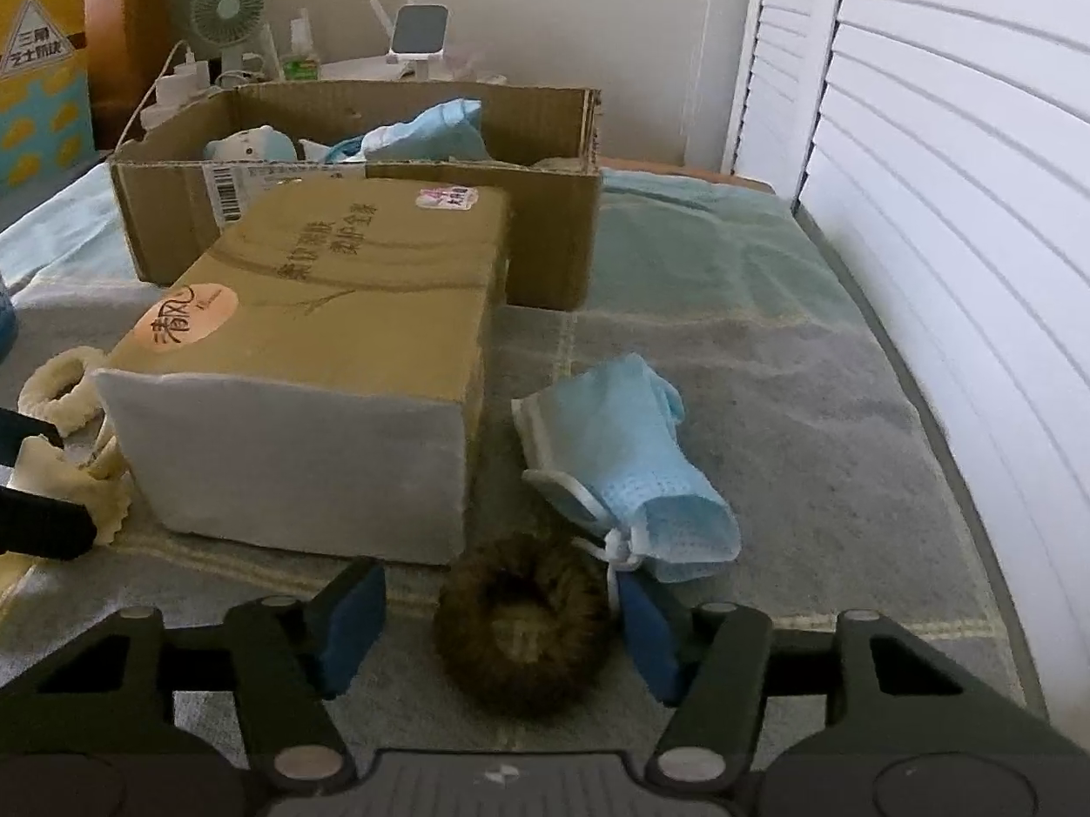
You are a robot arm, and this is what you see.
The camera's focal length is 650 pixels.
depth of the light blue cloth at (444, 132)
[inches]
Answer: I'd say 10.8 inches.
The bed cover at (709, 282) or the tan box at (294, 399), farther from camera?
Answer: It's the bed cover.
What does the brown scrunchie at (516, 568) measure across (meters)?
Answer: About 0.041 meters across.
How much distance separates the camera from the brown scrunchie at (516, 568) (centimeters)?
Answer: Approximately 15.3 centimeters.
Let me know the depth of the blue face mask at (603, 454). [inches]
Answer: About 6.5 inches from the camera.
